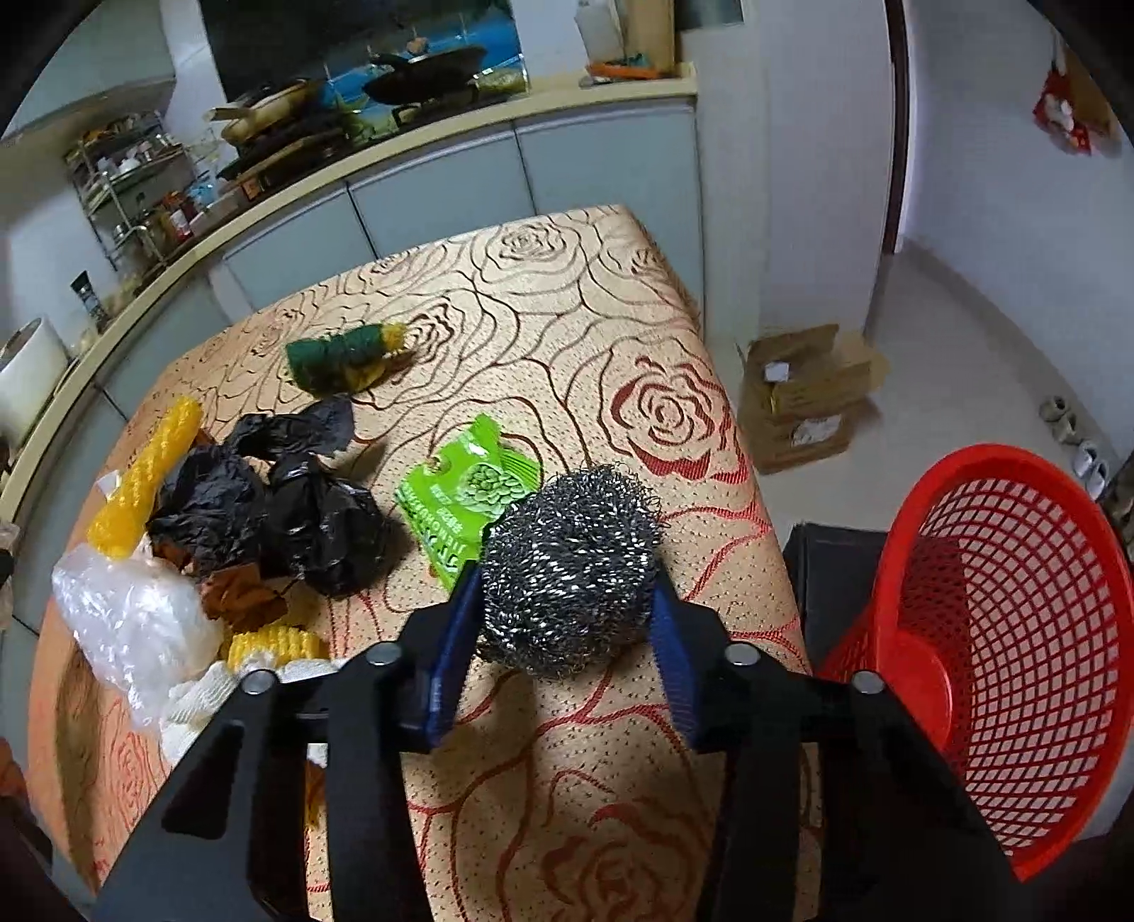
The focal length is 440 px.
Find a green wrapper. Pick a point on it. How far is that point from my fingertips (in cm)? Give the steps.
Where the fingertips would meet: at (567, 586), depth ~ 12.9 cm
Green wrapper: at (454, 494), depth ~ 14.3 cm
Ahead = object depth - fingertip depth = 14.3 - 12.9 = 1.4 cm
Right of the fingertips ~ -3.8 cm
Down from the fingertips ~ -2.7 cm
Straight-line distance = sqrt(ahead**2 + right**2 + down**2) = sqrt(1.4**2 + (-3.8)**2 + (-2.7)**2) = 4.9 cm
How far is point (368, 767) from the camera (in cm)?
4.8
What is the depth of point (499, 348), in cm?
23.3
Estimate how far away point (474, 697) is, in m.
0.122
